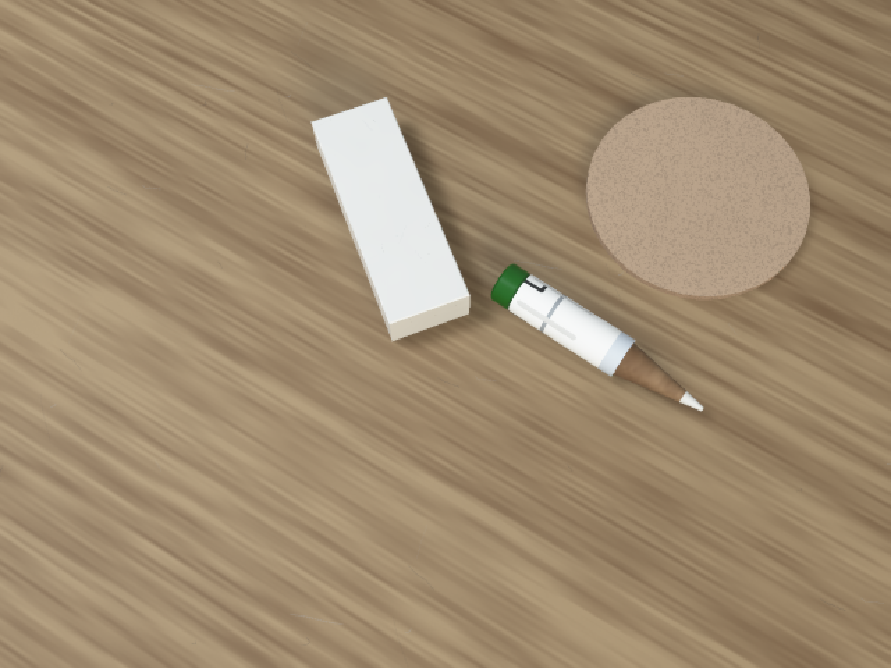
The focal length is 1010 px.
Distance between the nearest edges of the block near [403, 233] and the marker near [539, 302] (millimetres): 10 mm
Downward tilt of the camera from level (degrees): 70 degrees
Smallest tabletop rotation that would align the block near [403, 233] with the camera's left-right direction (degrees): 69 degrees
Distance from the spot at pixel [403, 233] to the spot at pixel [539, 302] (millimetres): 64 mm
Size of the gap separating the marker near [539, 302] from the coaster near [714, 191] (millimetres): 29 mm
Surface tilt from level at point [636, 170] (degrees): 0 degrees
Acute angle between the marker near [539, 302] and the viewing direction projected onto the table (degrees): 54 degrees
